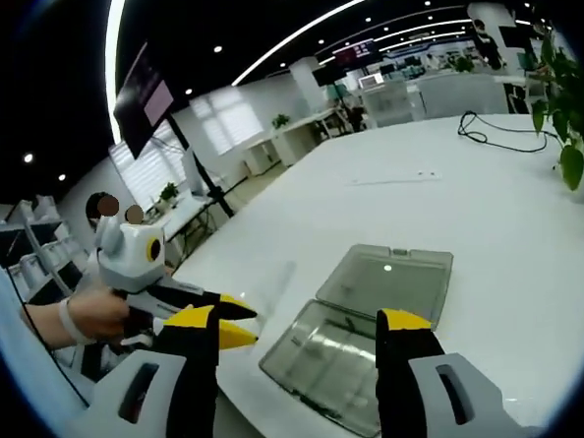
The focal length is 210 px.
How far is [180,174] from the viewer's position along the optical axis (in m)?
4.21

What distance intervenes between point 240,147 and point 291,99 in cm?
224.9

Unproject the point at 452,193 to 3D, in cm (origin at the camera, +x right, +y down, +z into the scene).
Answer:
(32.7, -5.2, 33.1)

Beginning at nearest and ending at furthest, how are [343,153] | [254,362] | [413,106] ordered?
[254,362] < [343,153] < [413,106]

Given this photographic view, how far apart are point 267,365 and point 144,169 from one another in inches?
197.17

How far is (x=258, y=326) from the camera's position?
316 millimetres

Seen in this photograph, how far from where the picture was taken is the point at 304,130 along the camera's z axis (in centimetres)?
388.5

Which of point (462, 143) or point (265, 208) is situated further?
point (265, 208)

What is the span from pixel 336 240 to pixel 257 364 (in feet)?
0.89

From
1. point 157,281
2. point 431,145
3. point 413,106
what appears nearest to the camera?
point 157,281

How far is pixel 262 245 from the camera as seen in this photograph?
532mm

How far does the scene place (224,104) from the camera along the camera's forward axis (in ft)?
14.93

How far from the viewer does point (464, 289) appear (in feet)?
0.61

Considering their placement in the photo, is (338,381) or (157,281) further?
(157,281)

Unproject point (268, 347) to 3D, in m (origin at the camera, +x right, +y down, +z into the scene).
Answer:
(-0.036, 0.194, 0.270)

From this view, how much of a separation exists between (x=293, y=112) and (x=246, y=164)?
2.21 m

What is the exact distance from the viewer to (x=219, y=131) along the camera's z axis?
4597mm

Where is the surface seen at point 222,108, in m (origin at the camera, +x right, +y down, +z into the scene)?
(-1.770, -2.777, 4.545)

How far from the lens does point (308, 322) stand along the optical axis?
0.25 m

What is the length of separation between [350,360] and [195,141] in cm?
515.2

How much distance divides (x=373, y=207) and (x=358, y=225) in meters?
0.07

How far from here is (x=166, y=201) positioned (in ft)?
9.55

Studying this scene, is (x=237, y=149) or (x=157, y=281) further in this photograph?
(x=237, y=149)
